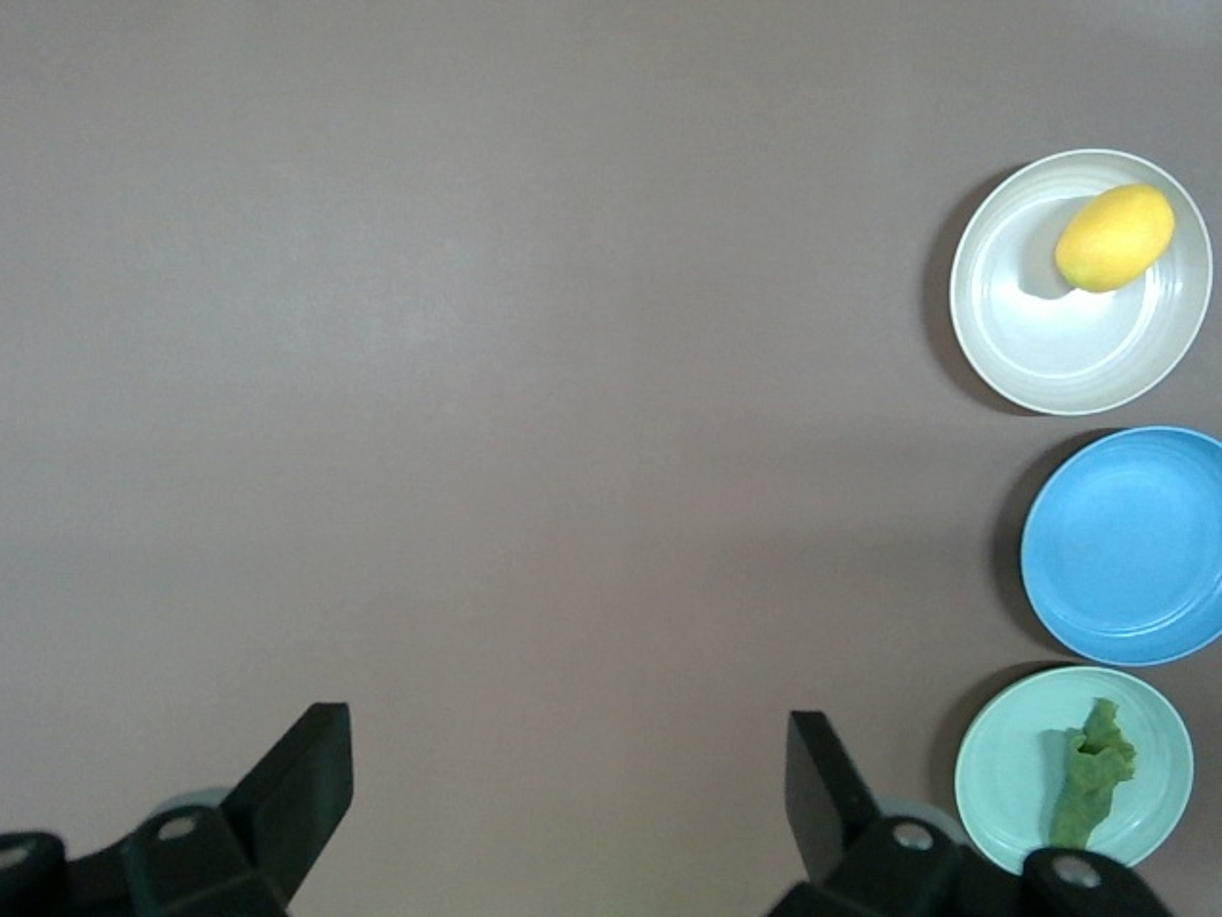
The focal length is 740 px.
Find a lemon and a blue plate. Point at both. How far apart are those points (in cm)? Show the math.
Lemon: pixel (1117, 234), depth: about 51.2 cm
Blue plate: pixel (1121, 535), depth: about 59.9 cm
Offset across the image: about 22.8 cm
Depth offset = 59.9 - 51.2 = 8.7 cm
Total distance = sqrt(offset across the image^2 + depth offset^2) = sqrt(22.8^2 + 8.7^2) = 24.4 cm
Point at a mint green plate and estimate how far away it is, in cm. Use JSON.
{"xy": [1012, 753], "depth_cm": 62.6}
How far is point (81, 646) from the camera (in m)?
0.629
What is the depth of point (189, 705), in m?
0.636
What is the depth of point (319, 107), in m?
0.564
